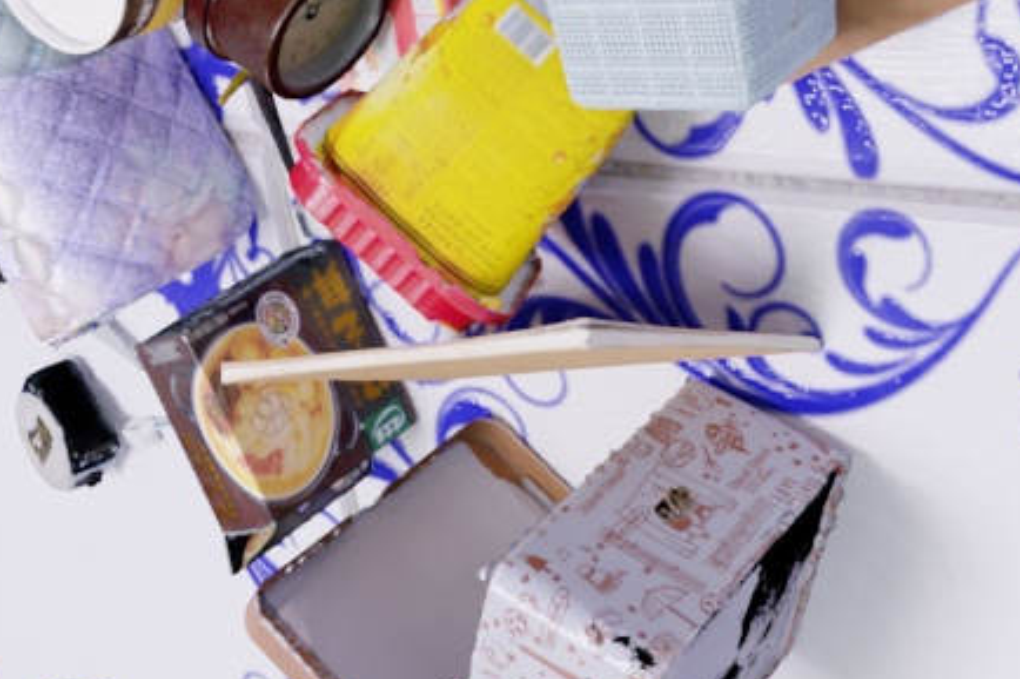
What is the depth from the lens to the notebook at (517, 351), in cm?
91.9
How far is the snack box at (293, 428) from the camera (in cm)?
105.2
